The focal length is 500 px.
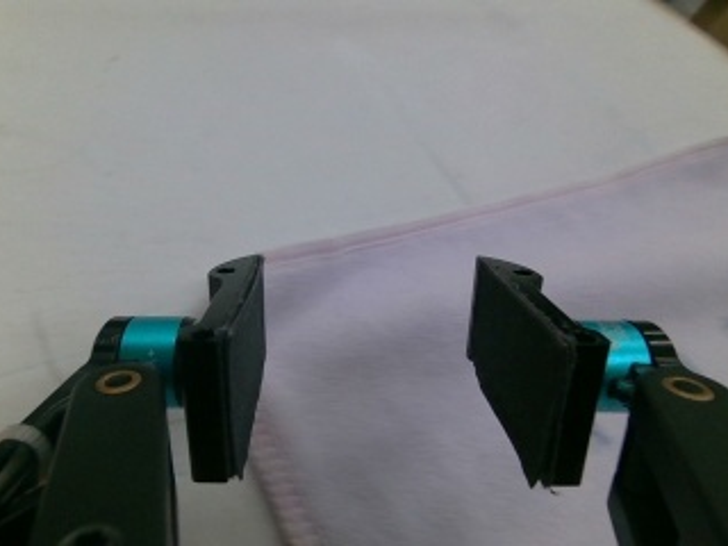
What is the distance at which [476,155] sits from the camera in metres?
0.209

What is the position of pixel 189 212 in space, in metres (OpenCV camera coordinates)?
(-0.052, -0.018, 0.143)

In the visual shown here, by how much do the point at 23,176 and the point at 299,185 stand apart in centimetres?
8.2

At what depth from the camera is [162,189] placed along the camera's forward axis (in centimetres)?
14.5

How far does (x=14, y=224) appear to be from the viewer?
0.122 meters

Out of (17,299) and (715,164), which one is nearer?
(17,299)

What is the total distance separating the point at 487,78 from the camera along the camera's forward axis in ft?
0.834

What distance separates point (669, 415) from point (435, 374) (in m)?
0.077

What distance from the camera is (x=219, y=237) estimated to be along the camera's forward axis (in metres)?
0.141

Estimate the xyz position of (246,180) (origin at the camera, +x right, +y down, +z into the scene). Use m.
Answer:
(-0.038, -0.030, 0.159)

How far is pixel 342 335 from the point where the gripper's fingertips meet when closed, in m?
0.024

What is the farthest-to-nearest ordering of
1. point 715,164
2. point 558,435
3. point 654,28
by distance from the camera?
point 654,28, point 715,164, point 558,435

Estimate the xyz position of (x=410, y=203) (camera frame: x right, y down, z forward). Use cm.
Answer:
(1.6, -2.5, 17.8)

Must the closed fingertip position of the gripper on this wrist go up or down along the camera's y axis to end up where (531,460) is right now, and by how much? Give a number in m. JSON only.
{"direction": "down", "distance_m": 0.022}

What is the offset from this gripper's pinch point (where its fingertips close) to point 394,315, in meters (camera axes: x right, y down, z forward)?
(0.009, 0.005, 0.032)

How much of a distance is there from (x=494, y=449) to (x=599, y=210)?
0.127 metres

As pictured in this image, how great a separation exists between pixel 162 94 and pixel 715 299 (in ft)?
0.728

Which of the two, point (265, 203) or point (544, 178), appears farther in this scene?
point (544, 178)

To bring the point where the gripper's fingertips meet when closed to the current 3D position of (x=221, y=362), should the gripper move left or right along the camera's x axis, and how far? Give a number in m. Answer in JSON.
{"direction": "left", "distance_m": 0.020}

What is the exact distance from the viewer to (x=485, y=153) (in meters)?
0.213

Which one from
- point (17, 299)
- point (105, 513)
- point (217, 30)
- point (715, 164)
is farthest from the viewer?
point (715, 164)

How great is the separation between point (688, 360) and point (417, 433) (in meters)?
0.108

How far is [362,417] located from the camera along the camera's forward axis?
0.404 ft

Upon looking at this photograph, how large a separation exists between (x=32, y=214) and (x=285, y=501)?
0.325 feet

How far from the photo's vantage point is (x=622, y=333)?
0.080m

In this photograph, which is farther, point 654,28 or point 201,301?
point 654,28

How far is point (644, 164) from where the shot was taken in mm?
251
